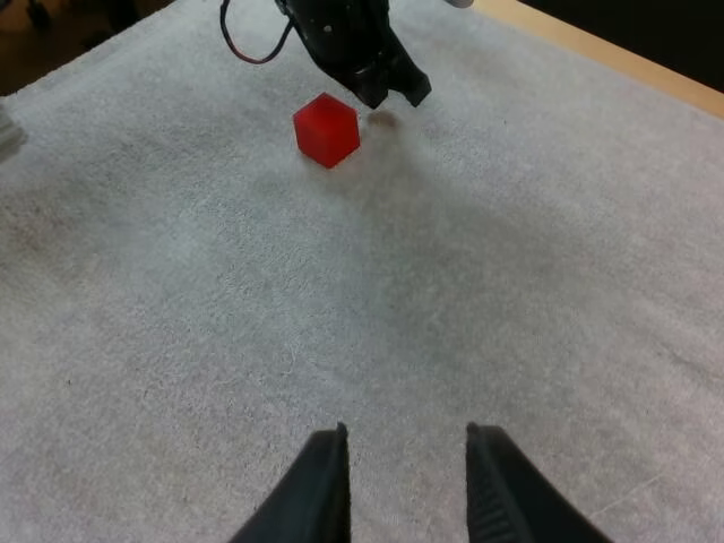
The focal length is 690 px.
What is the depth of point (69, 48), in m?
2.08
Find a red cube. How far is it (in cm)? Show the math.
Position in the image: (325, 125)
Endpoints: (308, 104), (346, 155)
Span in pixels = sqrt((346 - 308)^2 + (155 - 104)^2) = 64 px
Actual span ≈ 5.3 cm
Distance from the camera = focal length * actual span / span in pixels = 690 * 5.3 / 64 = 57.1 cm
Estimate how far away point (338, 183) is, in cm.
58.2
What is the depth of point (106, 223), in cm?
57.3
